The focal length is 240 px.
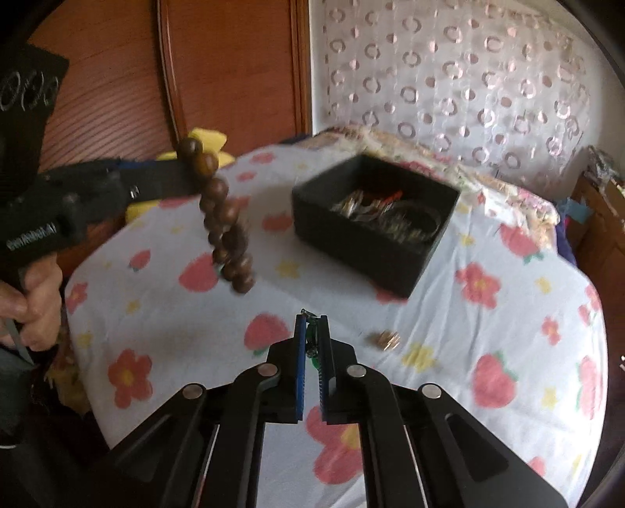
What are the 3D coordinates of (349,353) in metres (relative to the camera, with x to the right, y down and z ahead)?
(0.015, 0.036, 0.091)

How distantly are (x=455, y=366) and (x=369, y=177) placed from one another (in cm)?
22.4

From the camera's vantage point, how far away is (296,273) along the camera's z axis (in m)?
0.215

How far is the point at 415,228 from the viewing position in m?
0.226

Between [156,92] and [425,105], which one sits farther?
[425,105]

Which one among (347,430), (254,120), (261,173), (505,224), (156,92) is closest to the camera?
(347,430)

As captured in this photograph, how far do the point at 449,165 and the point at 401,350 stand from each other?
4.018ft

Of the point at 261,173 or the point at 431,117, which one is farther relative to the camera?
the point at 431,117

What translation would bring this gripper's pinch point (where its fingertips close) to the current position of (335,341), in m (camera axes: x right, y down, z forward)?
(0.009, -0.004, -0.031)

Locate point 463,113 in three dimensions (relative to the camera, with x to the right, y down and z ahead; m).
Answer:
(1.152, -1.137, 1.292)

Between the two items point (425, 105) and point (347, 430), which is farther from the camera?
point (425, 105)

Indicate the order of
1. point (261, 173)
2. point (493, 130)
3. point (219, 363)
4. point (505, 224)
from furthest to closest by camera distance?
point (493, 130), point (261, 173), point (505, 224), point (219, 363)

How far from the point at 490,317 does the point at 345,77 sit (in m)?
2.179

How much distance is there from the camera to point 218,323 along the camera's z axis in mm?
181

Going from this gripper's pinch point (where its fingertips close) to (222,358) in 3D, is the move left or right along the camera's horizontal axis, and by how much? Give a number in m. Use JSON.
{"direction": "left", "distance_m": 0.067}

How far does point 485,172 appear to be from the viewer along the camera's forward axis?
4.852 feet

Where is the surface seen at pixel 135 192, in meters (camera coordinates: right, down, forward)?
(-0.078, -0.032, 0.082)

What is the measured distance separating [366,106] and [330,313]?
6.888 feet

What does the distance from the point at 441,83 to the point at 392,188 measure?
5.953ft

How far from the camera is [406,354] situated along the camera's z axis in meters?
0.158

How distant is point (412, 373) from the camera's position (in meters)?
0.147

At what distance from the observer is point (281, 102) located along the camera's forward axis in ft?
3.266

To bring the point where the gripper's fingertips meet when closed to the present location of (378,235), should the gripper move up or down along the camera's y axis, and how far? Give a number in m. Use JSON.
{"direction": "up", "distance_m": 0.057}

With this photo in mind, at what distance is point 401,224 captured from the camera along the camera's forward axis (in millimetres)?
227

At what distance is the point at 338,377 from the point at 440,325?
0.440 feet

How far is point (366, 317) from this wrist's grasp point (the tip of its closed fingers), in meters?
0.068

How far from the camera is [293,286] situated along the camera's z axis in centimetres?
20.5
